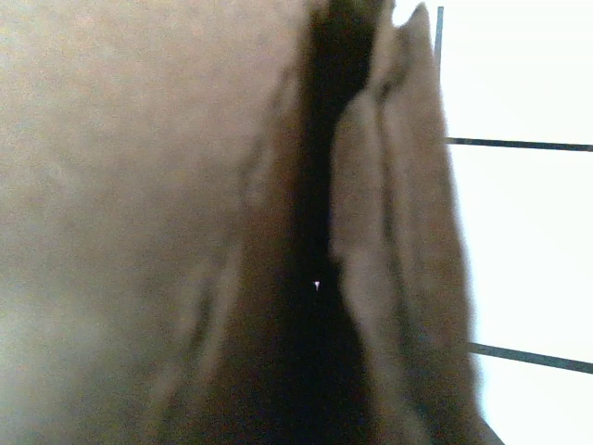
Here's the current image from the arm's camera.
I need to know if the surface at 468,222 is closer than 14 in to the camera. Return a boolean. True
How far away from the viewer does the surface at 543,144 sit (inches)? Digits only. 6.9
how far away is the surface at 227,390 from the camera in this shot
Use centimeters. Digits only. 7.1
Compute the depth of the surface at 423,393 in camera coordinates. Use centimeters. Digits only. 6.5
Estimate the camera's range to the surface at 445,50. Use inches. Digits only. 8.2
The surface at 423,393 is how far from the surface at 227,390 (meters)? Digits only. 0.037
